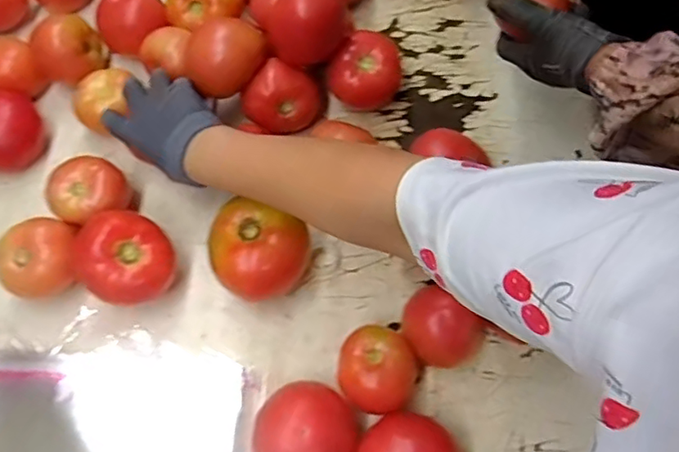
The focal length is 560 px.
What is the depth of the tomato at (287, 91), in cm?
61.9
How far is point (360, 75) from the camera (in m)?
0.607
